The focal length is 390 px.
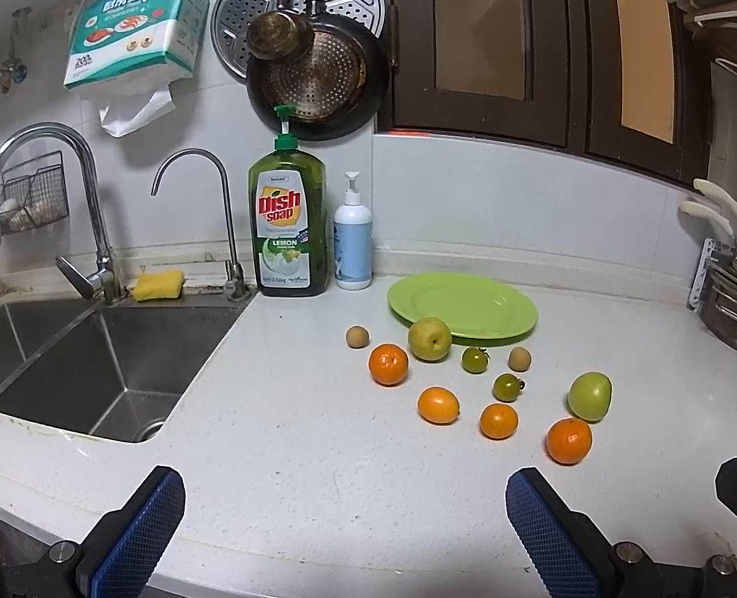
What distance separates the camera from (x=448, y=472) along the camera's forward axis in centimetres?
28.8

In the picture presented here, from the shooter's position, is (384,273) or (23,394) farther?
(384,273)

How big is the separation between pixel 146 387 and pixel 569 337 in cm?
77.4

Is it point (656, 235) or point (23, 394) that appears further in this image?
point (656, 235)

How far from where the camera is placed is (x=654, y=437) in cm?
31.4

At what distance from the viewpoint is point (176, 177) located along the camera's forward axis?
0.653 meters

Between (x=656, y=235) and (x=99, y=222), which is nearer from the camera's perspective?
(x=99, y=222)

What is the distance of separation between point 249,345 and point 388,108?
49.1 cm

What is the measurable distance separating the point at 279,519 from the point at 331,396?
5.97 inches

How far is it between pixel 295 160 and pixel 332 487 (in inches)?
17.18

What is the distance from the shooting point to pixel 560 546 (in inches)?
2.72

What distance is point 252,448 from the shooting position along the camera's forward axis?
30.7 centimetres

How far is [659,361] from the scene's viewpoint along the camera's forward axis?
0.458m

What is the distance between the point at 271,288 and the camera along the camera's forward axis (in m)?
0.597

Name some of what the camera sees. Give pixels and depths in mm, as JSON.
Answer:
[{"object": "white pump bottle", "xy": [353, 236], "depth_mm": 593}, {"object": "yellow-green pear", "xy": [430, 339], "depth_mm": 423}, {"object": "empty green plate", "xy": [463, 304], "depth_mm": 582}, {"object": "double steel sink", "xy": [65, 366], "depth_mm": 527}, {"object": "green apple", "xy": [590, 396], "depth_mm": 328}]

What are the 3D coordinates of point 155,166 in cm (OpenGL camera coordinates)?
(-40.0, 27.2, -64.3)

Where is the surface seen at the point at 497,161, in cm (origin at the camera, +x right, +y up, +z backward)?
(22.2, 24.3, -62.1)

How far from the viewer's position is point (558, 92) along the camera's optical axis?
2.021ft
